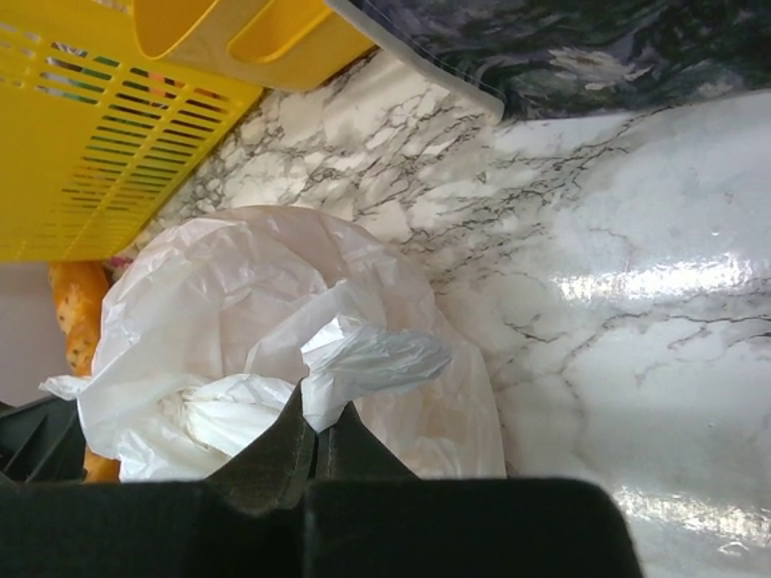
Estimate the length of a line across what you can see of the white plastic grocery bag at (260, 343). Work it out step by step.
True span ≈ 17.6 cm
Edge pixels: (99, 345), (471, 341)
Apparent span = √((471 - 99)² + (345 - 341)²) = 372 px
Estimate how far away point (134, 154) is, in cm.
45.6
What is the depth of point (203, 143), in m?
0.470
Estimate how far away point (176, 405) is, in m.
0.205
